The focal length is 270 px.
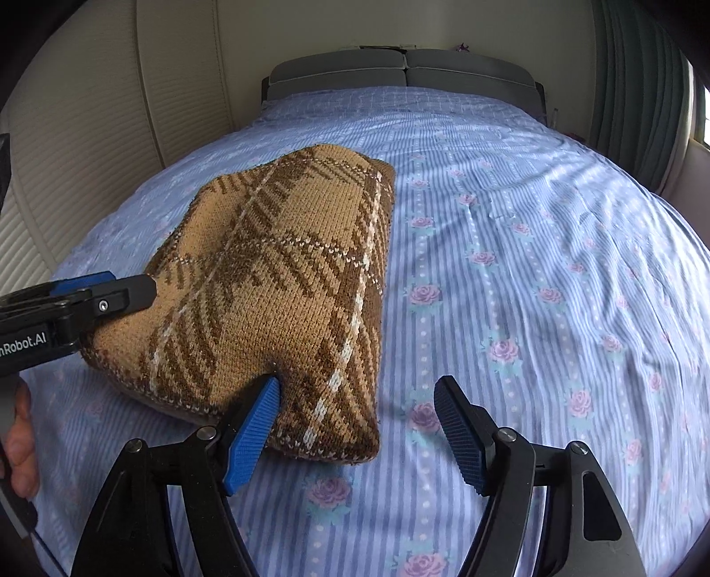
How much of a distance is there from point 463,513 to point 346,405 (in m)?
0.087

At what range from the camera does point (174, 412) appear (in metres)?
0.106

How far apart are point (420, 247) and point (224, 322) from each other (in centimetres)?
16.8

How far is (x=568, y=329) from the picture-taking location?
0.157 meters

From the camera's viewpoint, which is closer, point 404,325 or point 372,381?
point 372,381

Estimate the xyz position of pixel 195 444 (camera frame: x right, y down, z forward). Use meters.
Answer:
(-0.048, 0.041, 0.062)

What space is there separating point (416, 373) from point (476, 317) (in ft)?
0.195

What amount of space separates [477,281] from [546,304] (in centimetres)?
5.9

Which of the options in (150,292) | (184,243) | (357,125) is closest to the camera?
(150,292)

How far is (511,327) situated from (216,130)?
7.482 ft

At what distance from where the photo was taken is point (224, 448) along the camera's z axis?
6.4 cm

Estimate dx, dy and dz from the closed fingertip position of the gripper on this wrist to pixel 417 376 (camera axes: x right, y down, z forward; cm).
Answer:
(3.3, 0.5, 2.4)

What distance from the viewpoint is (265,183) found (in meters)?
0.178

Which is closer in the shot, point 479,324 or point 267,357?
point 267,357

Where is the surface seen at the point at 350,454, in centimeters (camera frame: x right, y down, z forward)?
(-0.3, 5.8, 9.6)

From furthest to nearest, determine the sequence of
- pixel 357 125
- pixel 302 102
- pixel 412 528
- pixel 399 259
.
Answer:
1. pixel 302 102
2. pixel 357 125
3. pixel 399 259
4. pixel 412 528

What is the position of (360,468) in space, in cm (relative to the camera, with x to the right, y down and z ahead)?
(0.1, 8.4, 12.3)

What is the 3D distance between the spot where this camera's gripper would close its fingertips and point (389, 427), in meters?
0.033

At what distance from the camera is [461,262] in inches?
8.19

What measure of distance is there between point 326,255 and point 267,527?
14.6cm

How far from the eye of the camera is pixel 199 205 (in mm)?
179

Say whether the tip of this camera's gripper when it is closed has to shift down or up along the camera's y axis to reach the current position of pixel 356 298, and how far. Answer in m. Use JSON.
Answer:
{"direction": "up", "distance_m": 0.040}

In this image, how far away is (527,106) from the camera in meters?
1.128

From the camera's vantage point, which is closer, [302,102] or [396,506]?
[396,506]

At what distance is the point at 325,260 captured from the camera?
0.431 feet

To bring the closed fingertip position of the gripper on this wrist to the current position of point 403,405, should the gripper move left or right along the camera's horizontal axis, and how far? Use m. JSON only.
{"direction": "right", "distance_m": 0.023}

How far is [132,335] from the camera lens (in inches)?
4.20
